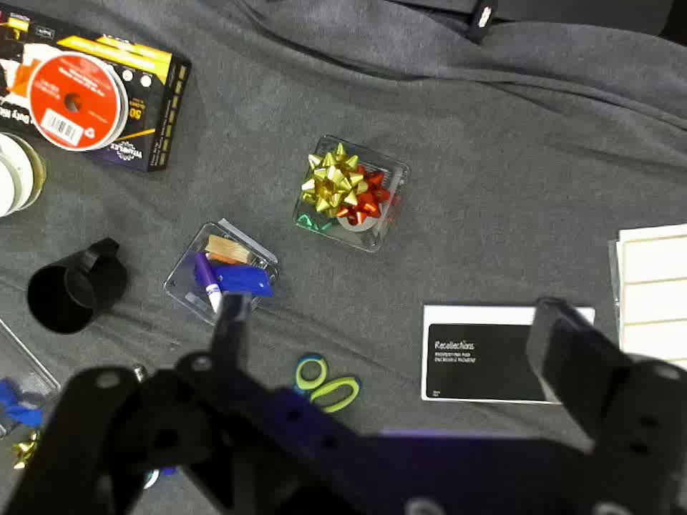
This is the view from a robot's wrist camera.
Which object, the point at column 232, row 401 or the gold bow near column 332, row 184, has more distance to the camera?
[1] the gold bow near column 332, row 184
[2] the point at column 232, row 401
[1] the gold bow near column 332, row 184

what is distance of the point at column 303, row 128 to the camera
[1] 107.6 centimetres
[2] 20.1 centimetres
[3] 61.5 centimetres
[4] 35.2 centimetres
[3] 61.5 centimetres

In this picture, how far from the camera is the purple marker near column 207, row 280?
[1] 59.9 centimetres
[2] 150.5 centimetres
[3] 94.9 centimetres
[1] 59.9 centimetres

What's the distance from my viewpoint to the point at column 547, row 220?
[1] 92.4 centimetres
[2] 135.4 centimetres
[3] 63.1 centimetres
[3] 63.1 centimetres

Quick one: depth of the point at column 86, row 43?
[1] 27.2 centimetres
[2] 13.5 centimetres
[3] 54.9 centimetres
[3] 54.9 centimetres

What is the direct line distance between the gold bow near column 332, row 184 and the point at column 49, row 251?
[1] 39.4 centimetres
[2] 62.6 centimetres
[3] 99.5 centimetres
[1] 39.4 centimetres

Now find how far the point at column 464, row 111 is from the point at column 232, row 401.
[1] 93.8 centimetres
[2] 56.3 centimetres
[2] 56.3 centimetres

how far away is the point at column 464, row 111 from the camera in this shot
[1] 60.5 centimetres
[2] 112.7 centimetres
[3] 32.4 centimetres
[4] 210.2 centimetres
[1] 60.5 centimetres

